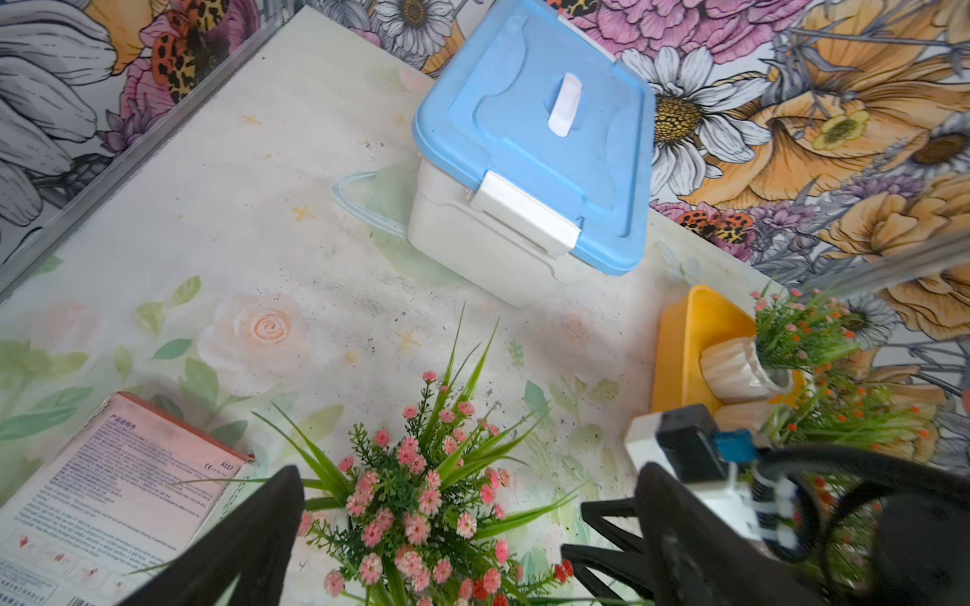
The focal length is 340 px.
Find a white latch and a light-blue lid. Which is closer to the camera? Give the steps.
White latch: at (524, 211), depth ≈ 28.3 cm
Light-blue lid: at (530, 151), depth ≈ 31.4 cm
Comparison: 28.3 < 31.4
Answer: white latch
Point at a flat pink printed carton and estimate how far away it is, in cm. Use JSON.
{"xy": [115, 488], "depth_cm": 22.5}
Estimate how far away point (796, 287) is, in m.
0.81
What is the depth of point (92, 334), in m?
0.28
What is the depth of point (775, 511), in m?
0.18
